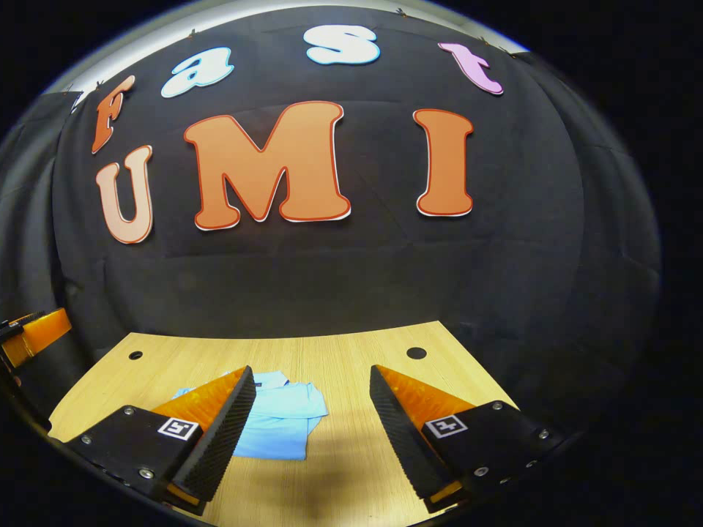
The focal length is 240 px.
Distance of the point at [365, 354] from the lens (cm)?

55.0 centimeters

Distance of the point at [203, 401] from the lens (cm)?

8.0 centimeters

Distance of the point at [274, 193] from the lens (cm)?

44.8 centimeters

Distance of the point at [276, 398] from the lens (cm)?

36.7 centimeters

